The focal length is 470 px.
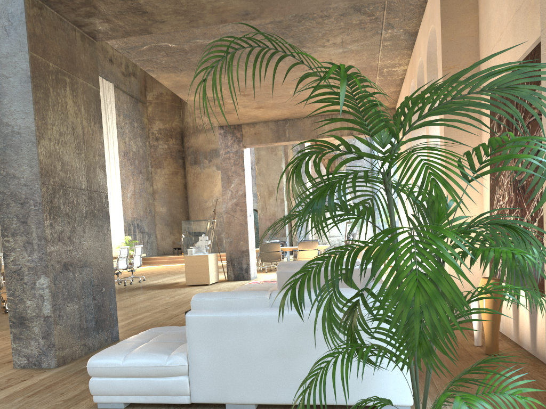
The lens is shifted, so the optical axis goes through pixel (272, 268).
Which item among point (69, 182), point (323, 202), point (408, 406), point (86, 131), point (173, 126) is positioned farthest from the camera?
point (173, 126)

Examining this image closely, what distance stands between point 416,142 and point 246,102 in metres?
3.65

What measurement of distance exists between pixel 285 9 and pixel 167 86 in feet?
14.4

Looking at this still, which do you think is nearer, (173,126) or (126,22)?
(126,22)

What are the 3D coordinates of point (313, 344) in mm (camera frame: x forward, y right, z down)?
(2771, 238, 453)

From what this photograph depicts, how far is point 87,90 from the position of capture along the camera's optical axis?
484cm

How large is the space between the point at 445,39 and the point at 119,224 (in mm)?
19450

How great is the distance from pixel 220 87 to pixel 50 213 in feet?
9.45

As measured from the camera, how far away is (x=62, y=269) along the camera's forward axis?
170 inches

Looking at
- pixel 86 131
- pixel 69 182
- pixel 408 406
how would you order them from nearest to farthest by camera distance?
1. pixel 408 406
2. pixel 69 182
3. pixel 86 131

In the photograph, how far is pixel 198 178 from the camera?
25959 mm

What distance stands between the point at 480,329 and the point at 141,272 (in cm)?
1461

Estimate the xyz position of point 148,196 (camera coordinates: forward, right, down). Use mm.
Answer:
(25799, -6855, -3944)

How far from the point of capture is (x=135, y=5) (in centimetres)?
432

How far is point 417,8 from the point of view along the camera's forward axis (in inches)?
234

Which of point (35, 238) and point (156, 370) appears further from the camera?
point (35, 238)

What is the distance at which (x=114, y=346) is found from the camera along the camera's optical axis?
3.27 metres

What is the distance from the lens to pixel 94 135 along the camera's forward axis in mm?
4945

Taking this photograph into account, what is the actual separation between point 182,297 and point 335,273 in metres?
7.53

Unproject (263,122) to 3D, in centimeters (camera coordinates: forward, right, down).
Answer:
(1136, -23, -353)

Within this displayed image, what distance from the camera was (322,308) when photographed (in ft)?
9.14

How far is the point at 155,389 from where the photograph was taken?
2.97 meters

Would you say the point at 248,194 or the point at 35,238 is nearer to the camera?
the point at 35,238
